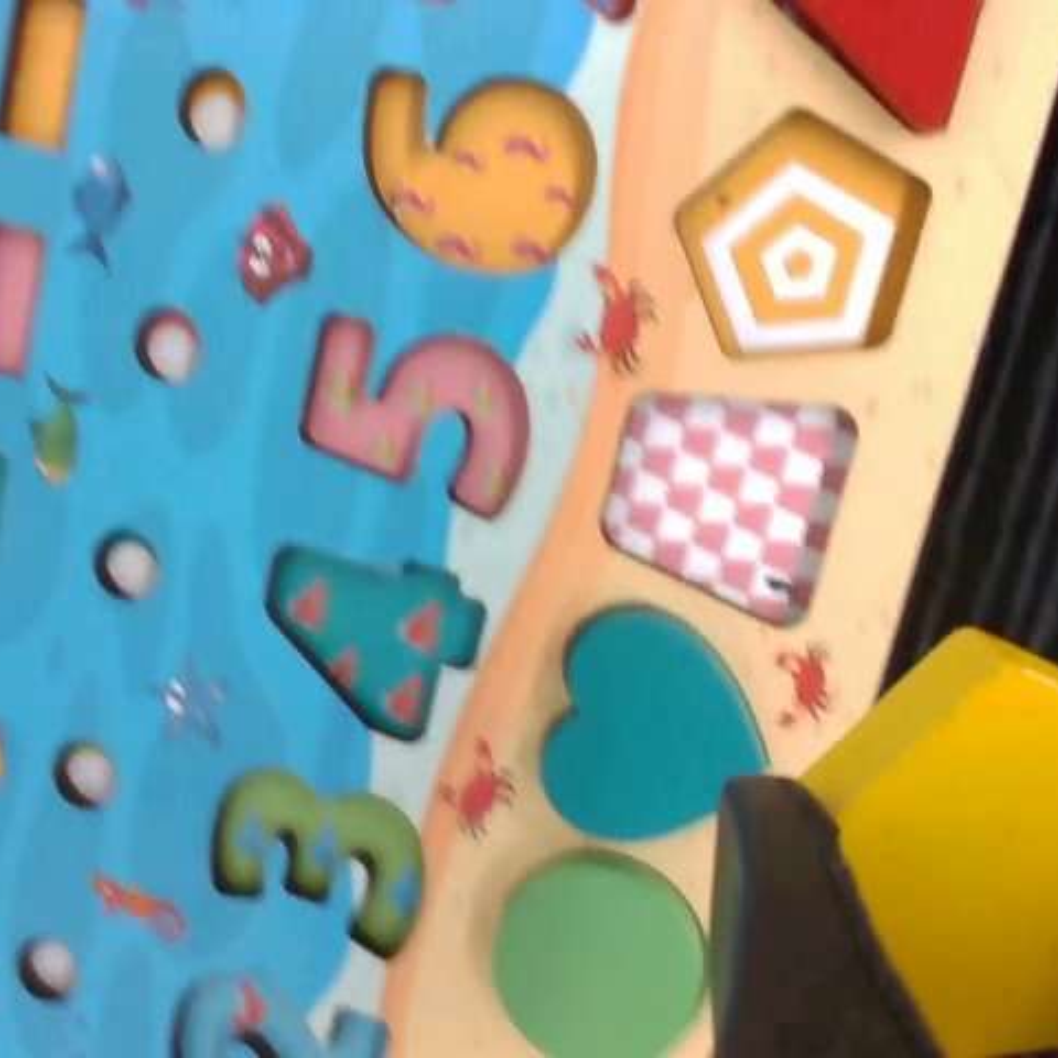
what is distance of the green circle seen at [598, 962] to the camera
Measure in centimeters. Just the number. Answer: 22.2
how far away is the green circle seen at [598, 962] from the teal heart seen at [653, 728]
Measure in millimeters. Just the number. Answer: 41
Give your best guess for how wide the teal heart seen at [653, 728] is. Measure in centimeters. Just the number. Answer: 3.7
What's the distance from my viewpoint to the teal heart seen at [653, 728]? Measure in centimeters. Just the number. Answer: 21.6
